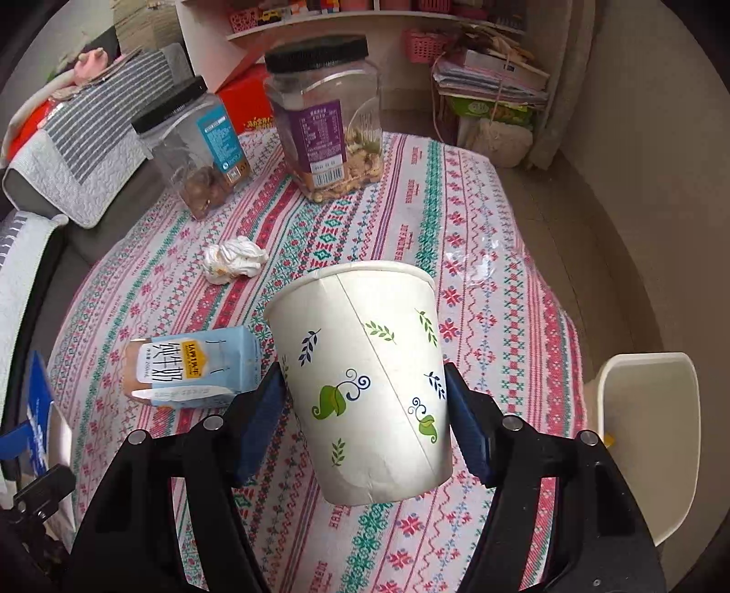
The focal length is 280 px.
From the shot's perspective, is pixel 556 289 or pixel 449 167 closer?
pixel 449 167

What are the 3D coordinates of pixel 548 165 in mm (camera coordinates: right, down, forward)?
(569, -413, 667)

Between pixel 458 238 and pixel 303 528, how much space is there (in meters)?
0.267

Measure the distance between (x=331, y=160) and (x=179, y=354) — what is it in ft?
0.706

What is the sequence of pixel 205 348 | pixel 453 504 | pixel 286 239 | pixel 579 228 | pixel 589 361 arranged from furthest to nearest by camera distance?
pixel 579 228 → pixel 589 361 → pixel 286 239 → pixel 205 348 → pixel 453 504

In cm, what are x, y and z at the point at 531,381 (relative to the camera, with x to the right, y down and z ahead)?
(12.7, 6.4, 18.1)

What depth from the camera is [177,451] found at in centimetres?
6.2

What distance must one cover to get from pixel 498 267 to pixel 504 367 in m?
0.089

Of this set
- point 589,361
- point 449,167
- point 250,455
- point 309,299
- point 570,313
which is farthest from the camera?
point 570,313

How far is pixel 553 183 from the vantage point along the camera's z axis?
0.695 m

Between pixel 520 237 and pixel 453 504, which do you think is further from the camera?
pixel 520 237

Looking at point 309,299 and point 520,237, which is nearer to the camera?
point 309,299

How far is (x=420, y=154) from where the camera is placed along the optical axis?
0.315m

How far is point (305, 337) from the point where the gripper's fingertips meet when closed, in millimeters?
48

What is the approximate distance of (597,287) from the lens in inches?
20.03

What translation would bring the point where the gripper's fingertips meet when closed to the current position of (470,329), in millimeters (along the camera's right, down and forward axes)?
(79, -12, 76)

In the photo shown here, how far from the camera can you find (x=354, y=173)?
10.77 inches

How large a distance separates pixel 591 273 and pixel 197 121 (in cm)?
81.3

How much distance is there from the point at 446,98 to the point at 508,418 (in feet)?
2.722

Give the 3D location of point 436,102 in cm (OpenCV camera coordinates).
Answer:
(21.1, -57.8, 66.8)

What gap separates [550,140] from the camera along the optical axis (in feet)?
1.947

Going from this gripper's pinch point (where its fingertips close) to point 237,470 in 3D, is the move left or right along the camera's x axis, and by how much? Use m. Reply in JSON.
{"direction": "left", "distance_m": 0.037}

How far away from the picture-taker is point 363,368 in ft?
0.279

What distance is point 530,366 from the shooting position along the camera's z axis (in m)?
0.188

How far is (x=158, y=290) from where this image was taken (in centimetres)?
24.4

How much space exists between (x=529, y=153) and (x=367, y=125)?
27.96 inches

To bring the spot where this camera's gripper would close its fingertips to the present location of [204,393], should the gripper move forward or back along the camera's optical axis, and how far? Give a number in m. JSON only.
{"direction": "forward", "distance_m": 0.034}
